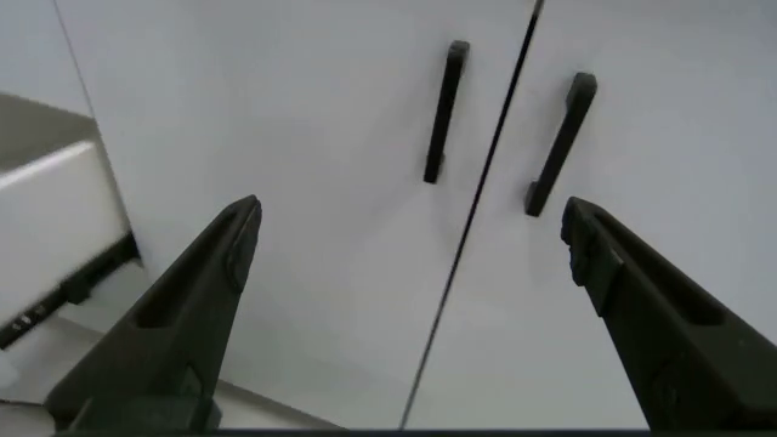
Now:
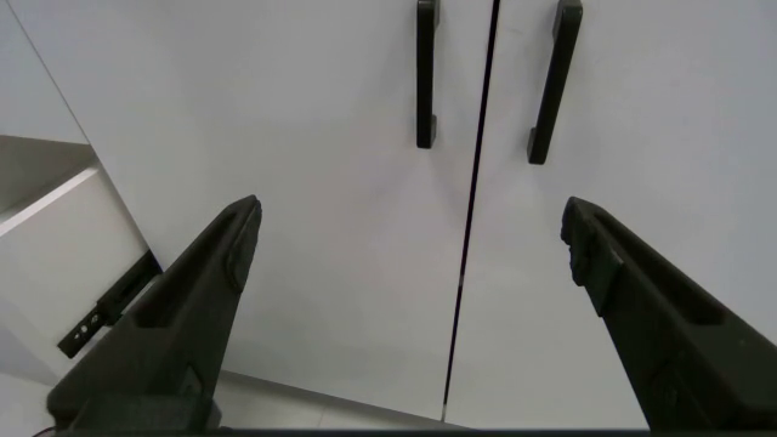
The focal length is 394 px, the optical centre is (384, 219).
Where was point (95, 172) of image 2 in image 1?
[92, 147]
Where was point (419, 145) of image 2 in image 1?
[425, 179]
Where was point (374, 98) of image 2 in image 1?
[389, 128]
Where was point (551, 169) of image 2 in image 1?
[545, 222]
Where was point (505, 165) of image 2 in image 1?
[502, 212]
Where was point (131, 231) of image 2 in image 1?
[117, 210]
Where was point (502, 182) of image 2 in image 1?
[495, 227]
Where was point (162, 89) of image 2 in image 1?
[181, 80]
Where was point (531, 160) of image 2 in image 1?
[527, 212]
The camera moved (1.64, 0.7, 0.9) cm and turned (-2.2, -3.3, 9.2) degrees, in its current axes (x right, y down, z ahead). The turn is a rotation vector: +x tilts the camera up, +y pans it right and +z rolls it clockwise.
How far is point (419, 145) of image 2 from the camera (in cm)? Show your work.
Same point in image 1: (425, 179)
Lens distortion: small
Corrected for the turn = (425, 179) rotated by (2.2, 3.3, -9.2) degrees = (440, 155)
Disparity in x = 440 - 419 = 21 px
Pixels from centre = 440 - 384 = 56 px
Depth = (focal length * move right - pixels from centre * move ahead) / disparity = (394 * 1.64 - 56 * 0.9) / 21 = (646.16 - 50.4) / 21 = 595.76 / 21 = 28.4 cm
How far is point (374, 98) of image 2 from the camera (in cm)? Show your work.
Same point in image 1: (389, 128)
Lens distortion: small
Corrected for the turn = (389, 128) rotated by (2.2, 3.3, -9.2) degrees = (396, 110)
Disparity in x = 396 - 374 = 22 px
Pixels from centre = 396 - 384 = 12 px
Depth = (focal length * move right - pixels from centre * move ahead) / disparity = (394 * 1.64 - 12 * 0.9) / 22 = (646.16 - 10.8) / 22 = 635.36 / 22 = 28.9 cm
